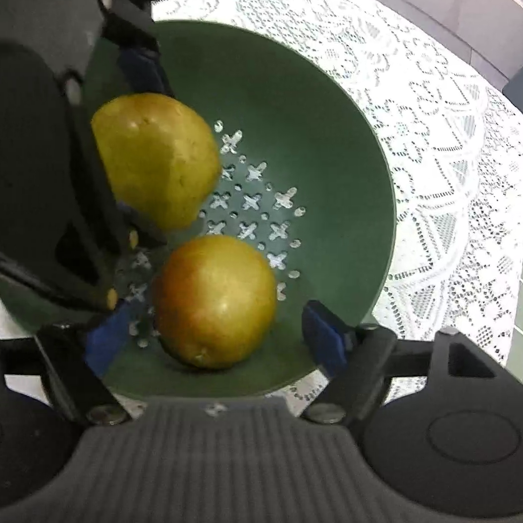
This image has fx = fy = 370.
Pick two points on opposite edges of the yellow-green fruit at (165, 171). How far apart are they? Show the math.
True size ≈ 6.4 cm
Edges: (139, 93), (185, 227)
Apparent size = √((185 - 139)² + (227 - 93)²) = 142 px
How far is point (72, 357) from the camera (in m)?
0.075
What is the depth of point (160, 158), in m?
0.148
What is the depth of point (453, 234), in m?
0.256
